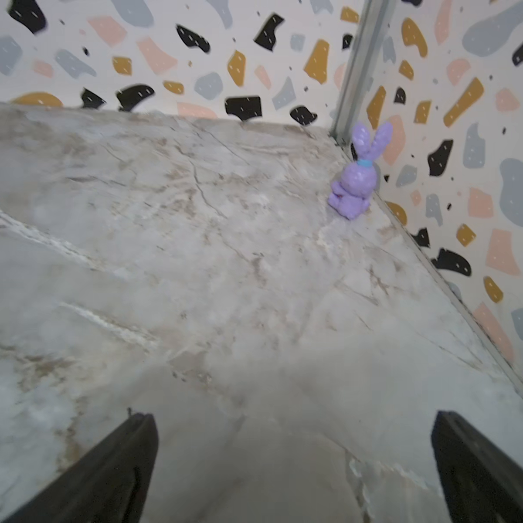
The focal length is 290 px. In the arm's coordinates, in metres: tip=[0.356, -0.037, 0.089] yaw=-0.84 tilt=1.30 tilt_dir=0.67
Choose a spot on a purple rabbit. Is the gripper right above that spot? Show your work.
Purple rabbit: at (353, 189)
Spot straight below the gripper: (268, 491)
Offset right in the picture ≈ 0.061 m
Offset up in the picture ≈ 0.224 m
Picture right, in the arm's axes = (cos(yaw), sin(yaw)) = (cos(-0.84), sin(-0.84)) = (0.667, -0.745)
Picture up, in the arm's axes = (-sin(yaw), cos(yaw)) = (0.745, 0.667)
Move = offset right · picture right + offset up · picture up = 0.061 · (0.667, -0.745) + 0.224 · (0.745, 0.667) = (0.208, 0.104) m
Goal = tip + move = (0.356, -0.037) + (0.208, 0.104) = (0.564, 0.067) m
Length of the move = √(0.208² + 0.104²) = 0.233 m
Lined up (within 0.02 m)? 0.233 ≥ 0.02, so no
